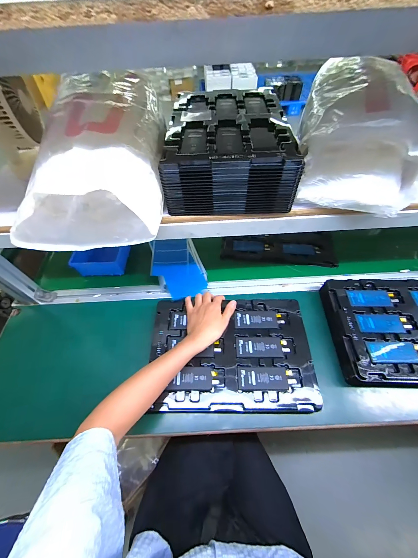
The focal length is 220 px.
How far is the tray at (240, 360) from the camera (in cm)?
47.5
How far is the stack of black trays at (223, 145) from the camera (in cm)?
47.3
